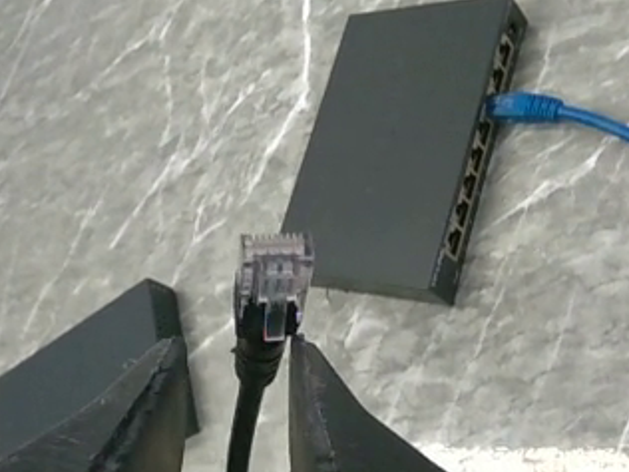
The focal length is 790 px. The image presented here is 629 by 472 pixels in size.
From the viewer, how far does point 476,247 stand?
0.384m

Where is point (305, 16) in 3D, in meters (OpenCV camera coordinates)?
(-0.007, -0.145, 0.524)

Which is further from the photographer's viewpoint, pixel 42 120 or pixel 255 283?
pixel 42 120

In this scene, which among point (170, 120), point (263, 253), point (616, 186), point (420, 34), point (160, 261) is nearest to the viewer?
point (263, 253)

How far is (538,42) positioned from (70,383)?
0.336m

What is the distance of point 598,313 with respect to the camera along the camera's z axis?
0.339 meters

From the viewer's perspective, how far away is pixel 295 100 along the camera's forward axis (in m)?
0.499

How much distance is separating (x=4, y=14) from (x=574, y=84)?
640 millimetres

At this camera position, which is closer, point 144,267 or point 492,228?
point 492,228

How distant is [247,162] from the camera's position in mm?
502

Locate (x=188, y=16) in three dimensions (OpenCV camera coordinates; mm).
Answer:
(-98, -169, 607)

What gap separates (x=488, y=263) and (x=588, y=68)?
0.347ft

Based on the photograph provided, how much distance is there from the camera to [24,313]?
23.07 inches

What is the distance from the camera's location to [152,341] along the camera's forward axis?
1.489 ft

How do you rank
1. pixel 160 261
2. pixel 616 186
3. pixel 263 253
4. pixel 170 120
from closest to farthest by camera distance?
1. pixel 263 253
2. pixel 616 186
3. pixel 160 261
4. pixel 170 120

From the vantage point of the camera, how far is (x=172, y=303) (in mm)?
484

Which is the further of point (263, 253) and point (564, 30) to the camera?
point (564, 30)

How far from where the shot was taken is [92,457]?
88 millimetres

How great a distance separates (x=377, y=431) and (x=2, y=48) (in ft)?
2.593

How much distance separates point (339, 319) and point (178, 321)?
0.117 metres

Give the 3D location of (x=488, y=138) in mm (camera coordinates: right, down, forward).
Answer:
(85, -48, 394)

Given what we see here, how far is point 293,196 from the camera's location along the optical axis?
0.432 m

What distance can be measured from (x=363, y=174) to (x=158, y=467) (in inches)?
12.10
